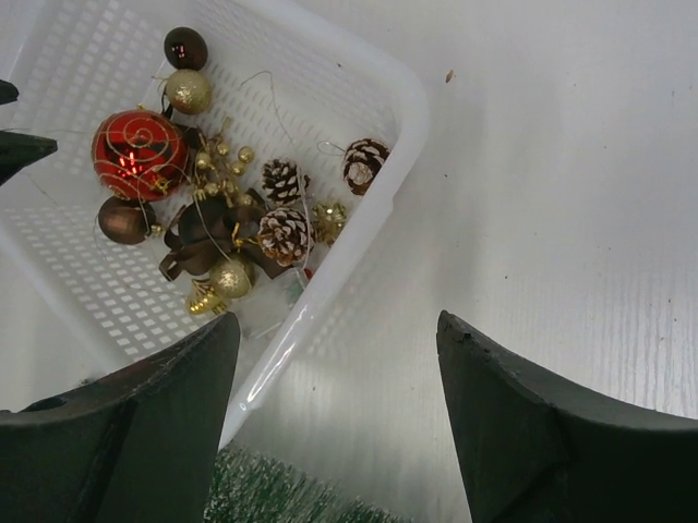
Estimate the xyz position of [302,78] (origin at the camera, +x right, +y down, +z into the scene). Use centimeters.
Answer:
(-3.3, -13.5, 30.8)

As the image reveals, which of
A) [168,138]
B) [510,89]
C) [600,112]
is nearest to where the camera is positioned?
[600,112]

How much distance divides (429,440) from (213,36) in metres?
0.375

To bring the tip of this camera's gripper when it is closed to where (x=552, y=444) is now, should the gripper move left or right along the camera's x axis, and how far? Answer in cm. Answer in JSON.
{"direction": "right", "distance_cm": 3.6}

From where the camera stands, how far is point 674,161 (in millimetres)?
257

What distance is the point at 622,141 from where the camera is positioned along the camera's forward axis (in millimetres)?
268

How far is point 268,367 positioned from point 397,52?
0.828 feet

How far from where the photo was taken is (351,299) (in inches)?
13.18

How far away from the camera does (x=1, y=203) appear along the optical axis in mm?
365

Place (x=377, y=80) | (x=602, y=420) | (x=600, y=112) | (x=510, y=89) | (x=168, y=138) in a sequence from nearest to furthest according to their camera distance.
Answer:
(x=602, y=420)
(x=377, y=80)
(x=600, y=112)
(x=510, y=89)
(x=168, y=138)

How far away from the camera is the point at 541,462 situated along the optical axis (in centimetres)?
7.1

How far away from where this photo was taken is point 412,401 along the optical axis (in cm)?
31.3

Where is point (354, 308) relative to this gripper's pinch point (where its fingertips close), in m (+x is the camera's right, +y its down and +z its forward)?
(0.008, 0.014, 0.185)

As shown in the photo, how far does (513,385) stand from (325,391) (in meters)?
0.270

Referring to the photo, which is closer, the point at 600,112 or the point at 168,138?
the point at 600,112

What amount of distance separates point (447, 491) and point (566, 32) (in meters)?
0.326

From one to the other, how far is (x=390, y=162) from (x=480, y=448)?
0.500ft

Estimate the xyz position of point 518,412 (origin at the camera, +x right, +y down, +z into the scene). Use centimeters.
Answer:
(3.2, 2.8, 8.1)

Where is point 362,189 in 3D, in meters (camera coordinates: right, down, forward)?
(0.010, -0.053, 0.300)

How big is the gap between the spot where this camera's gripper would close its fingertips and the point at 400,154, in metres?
0.107

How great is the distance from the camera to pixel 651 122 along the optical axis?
0.859ft

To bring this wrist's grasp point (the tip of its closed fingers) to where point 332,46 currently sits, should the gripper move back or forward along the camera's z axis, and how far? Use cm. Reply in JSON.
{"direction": "forward", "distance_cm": 8.7}

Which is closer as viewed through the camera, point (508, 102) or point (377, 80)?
point (377, 80)

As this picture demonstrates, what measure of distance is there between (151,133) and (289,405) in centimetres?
24.6

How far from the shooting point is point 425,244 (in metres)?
0.314

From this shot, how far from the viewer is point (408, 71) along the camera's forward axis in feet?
0.723

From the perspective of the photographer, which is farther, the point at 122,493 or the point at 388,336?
the point at 388,336
